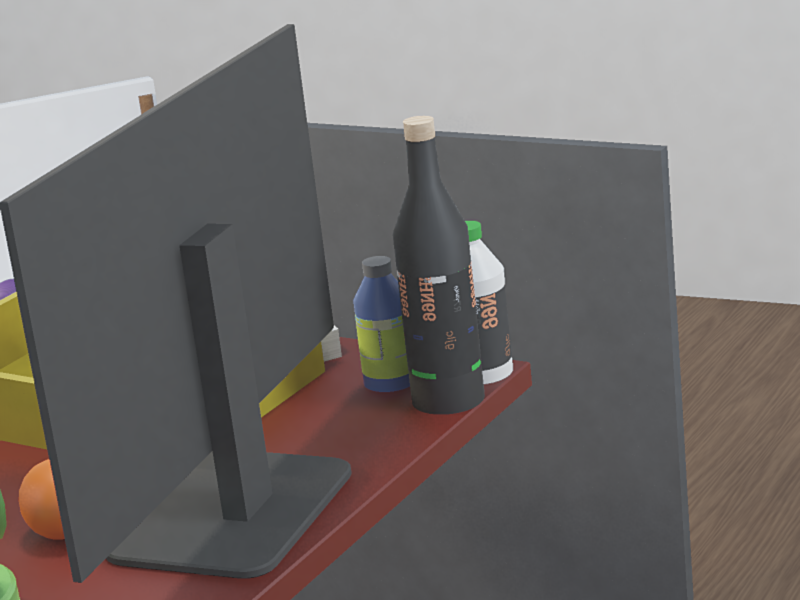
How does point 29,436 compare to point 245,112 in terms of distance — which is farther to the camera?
point 29,436

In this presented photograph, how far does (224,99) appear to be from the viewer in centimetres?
170.0

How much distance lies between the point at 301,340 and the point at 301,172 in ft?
0.550

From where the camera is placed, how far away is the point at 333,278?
256.1 cm

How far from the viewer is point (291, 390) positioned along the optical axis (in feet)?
6.543

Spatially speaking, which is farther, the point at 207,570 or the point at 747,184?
the point at 747,184

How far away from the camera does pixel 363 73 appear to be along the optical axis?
15.373 ft

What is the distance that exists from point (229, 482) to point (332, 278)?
878 millimetres

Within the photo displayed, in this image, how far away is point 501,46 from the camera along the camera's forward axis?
4.487 metres

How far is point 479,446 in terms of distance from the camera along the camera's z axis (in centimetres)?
253.9

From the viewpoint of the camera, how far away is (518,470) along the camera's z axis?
2.520 meters

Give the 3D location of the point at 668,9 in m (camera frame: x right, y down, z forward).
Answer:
(0.611, -0.661, 4.265)

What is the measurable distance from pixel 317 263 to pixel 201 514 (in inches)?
11.97

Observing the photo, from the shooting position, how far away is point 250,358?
5.611 ft

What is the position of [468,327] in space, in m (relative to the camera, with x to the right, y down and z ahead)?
(0.069, 0.028, 1.888)

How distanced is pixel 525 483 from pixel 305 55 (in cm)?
241.7

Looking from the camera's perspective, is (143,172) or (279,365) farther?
(279,365)
